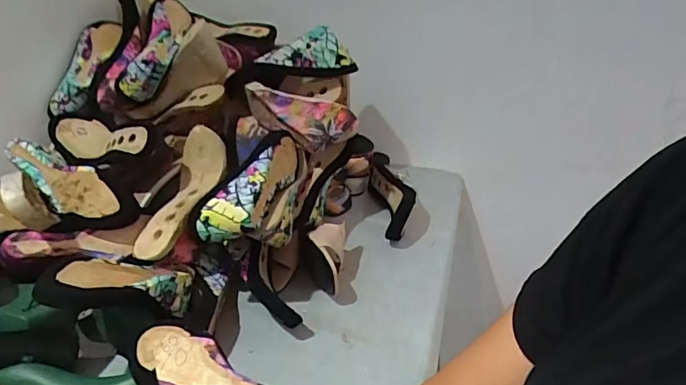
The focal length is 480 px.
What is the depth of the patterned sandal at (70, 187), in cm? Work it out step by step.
Edge pixels: (7, 155), (140, 210)
Actual span ≈ 20.2 cm
Span in pixels = √((140 - 7)² + (210 - 155)²) = 144 px
Distance from the camera = focal length × actual span / span in pixels = 480 × 20.2 / 144 = 67.3 cm
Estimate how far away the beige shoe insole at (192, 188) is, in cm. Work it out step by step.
Edge pixels: (214, 132), (151, 260)
Actual span ≈ 21.4 cm
Span in pixels = √((214 - 151)² + (260 - 132)²) = 143 px
Distance from the camera = focal length × actual span / span in pixels = 480 × 21.4 / 143 = 71.8 cm
